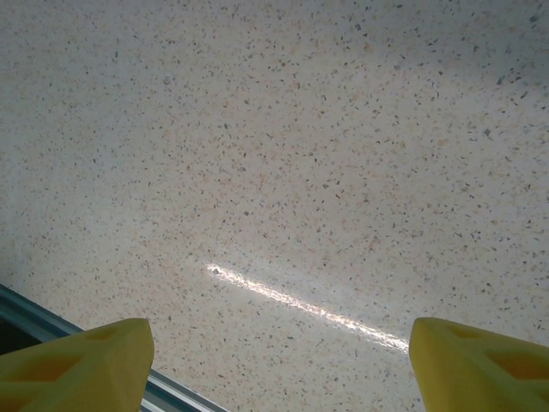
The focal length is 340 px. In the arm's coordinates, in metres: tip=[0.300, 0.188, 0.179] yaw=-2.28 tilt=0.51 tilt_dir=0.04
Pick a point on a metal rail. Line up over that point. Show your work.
Metal rail: pixel (51, 322)
Going straight down, the gripper lands at: (360, 235)
Error right in the image: about -0.359 m
Error up in the image: about -0.126 m
Image right, in the arm's axes = (cos(yaw), sin(yaw)) = (cos(-2.28), sin(-2.28)) = (-0.651, -0.759)
Image up, in the arm's axes = (-sin(yaw), cos(yaw)) = (0.759, -0.651)
Move = error right * image right + error up * image up = -0.359 * (-0.651, -0.759) + (-0.126) * (0.759, -0.651) = (0.138, 0.355) m
Goal = tip + move = (0.300, 0.188) + (0.138, 0.355) = (0.438, 0.543) m
Distance to move = sqrt(0.138^2 + 0.355^2) = 0.381 m
Lined up to begin with (within 0.02 m)? 0.381 >= 0.02, so no
